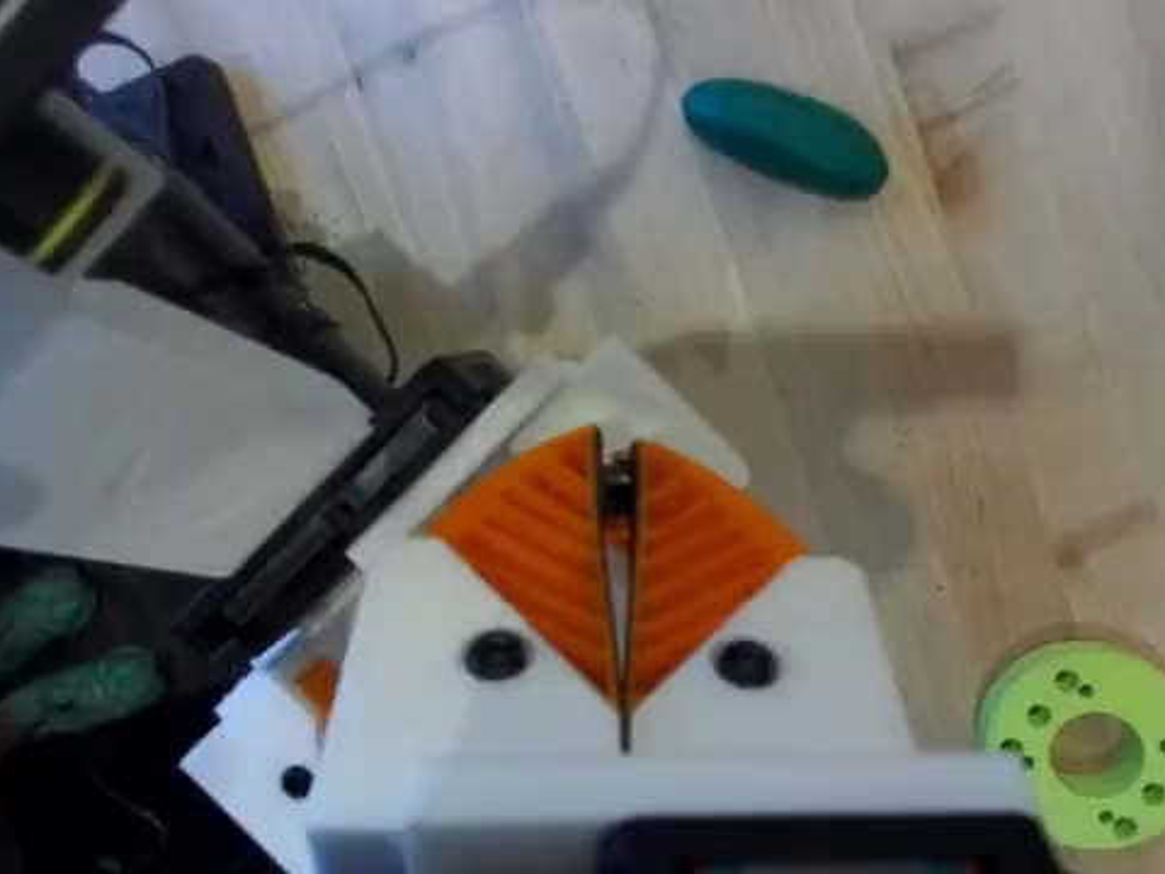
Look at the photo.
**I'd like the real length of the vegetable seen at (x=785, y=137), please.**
Around 91 millimetres.

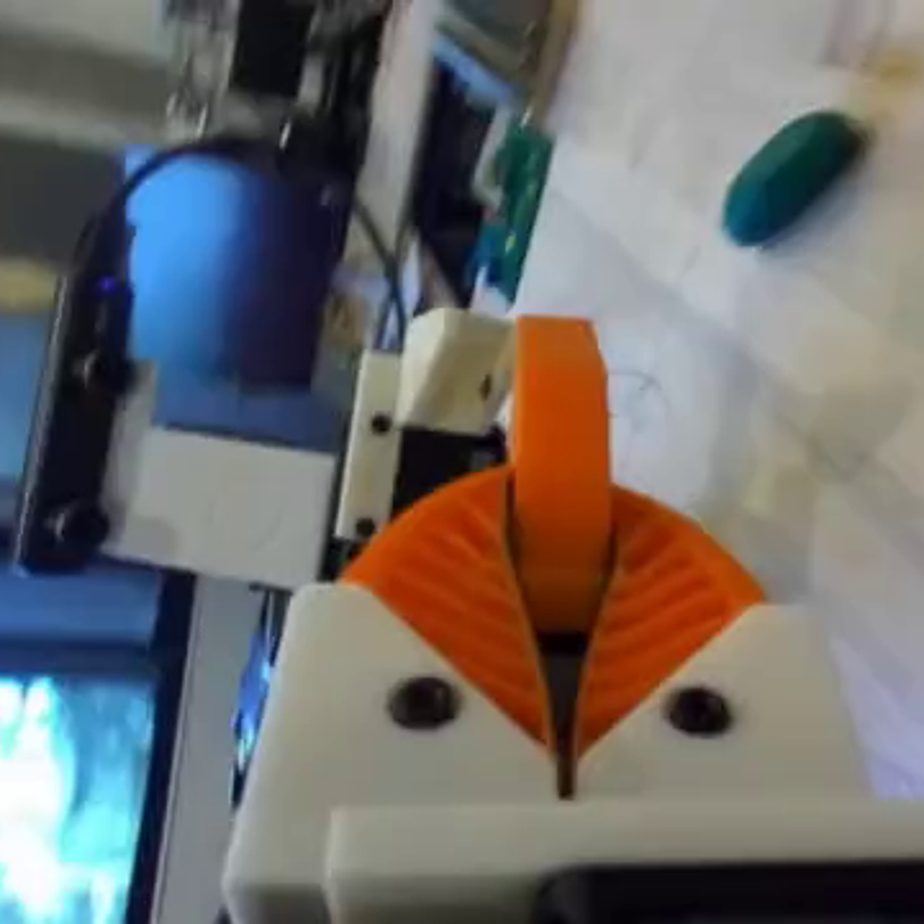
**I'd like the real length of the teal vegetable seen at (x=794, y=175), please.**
Around 83 millimetres.

